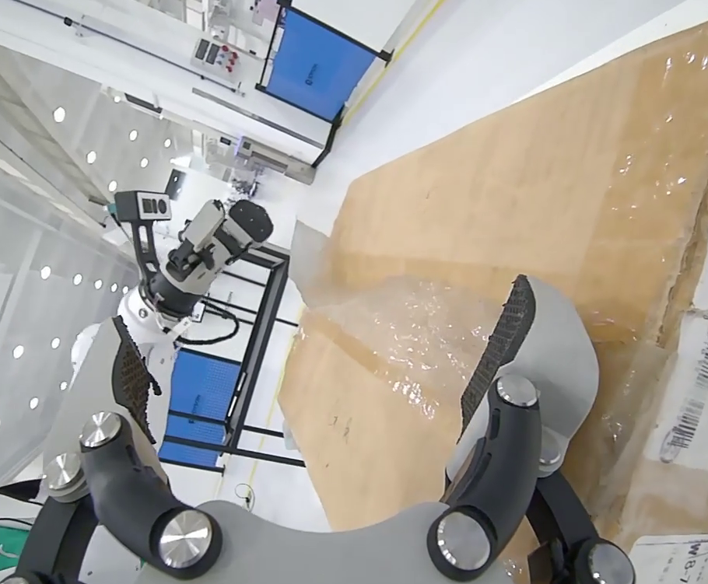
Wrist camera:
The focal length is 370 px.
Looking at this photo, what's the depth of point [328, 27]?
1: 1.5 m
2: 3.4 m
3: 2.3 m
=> 2
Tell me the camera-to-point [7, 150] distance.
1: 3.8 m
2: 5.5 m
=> 1
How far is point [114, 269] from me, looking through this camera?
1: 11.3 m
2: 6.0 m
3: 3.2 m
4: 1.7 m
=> 2
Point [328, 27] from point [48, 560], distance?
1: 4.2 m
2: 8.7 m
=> 1
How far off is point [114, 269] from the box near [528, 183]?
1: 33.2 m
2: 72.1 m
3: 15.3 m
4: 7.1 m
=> 4
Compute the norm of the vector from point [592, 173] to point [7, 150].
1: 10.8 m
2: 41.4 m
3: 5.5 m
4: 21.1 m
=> 3
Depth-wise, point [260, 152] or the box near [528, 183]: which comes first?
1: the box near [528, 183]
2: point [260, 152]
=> 1
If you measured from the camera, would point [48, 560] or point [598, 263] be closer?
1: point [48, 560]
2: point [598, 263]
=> 1
